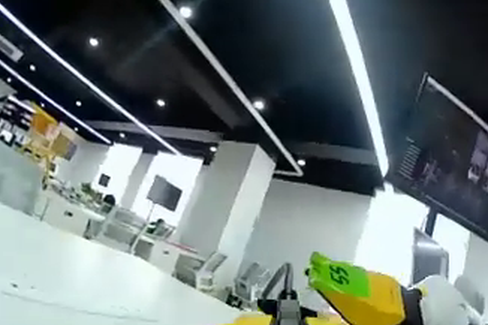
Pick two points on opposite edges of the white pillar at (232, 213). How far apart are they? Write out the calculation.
True size ≈ 99.7 cm
Endpoints: (193, 199), (255, 222)
Apparent size = √((255 - 193)² + (222 - 199)²) = 66 px
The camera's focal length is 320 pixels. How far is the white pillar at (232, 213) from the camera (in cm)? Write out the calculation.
Depth = focal length × true size / apparent size = 320 × 99.7 / 66 = 483.4 cm
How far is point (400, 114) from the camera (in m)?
3.344
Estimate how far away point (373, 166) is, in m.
4.717
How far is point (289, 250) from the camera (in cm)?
527.7
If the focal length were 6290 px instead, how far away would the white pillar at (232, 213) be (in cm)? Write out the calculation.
Depth = focal length × true size / apparent size = 6290 × 99.7 / 66 = 9501.7 cm
